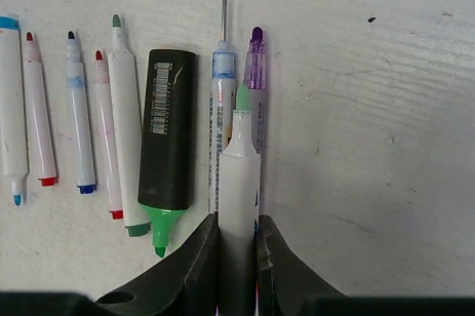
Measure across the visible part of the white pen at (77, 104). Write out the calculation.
Physical span: about 8.7 cm
Endpoints: (70, 31), (87, 193)
Apparent span = sqrt((87 - 70)^2 + (193 - 31)^2) = 163 px
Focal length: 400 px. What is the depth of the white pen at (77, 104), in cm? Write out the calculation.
Depth = focal length * physical span / apparent span = 400 * 8.7 / 163 = 21.3 cm
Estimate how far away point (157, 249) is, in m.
0.200
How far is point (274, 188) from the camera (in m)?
0.180
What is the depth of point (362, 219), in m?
0.165
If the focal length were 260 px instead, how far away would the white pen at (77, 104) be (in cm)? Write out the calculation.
Depth = focal length * physical span / apparent span = 260 * 8.7 / 163 = 13.9 cm
